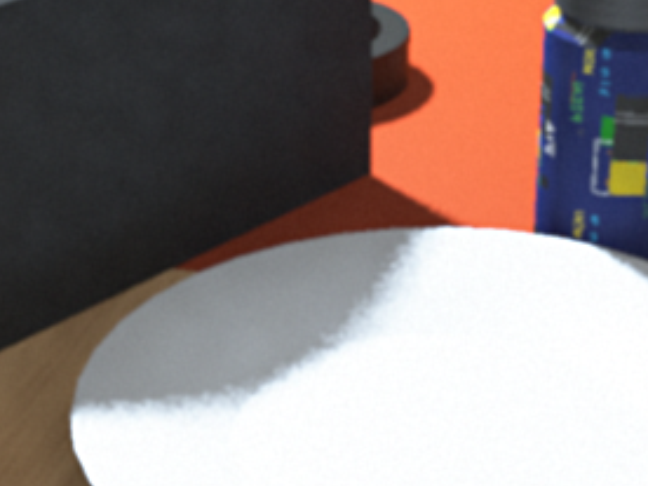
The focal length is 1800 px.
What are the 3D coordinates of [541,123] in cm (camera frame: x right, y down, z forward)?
(7.6, -4.2, 64.5)

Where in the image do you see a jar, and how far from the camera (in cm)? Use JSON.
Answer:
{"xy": [632, 99], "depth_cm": 61.1}

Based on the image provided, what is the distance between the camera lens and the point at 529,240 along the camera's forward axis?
2.096 feet

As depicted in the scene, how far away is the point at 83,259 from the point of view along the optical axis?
632 millimetres

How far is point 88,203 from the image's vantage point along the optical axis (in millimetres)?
625

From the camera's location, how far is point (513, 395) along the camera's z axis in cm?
57.6

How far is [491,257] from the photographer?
0.636 meters

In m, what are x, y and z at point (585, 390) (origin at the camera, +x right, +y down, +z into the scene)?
(0.084, 0.047, 0.578)

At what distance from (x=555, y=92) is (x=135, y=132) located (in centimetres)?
14.6

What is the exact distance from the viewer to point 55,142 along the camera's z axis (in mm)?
606

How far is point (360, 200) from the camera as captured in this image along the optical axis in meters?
0.719

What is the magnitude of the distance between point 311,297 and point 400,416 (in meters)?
0.072

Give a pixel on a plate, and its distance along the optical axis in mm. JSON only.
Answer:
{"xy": [449, 423], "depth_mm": 562}

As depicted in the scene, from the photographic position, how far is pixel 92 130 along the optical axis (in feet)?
2.025
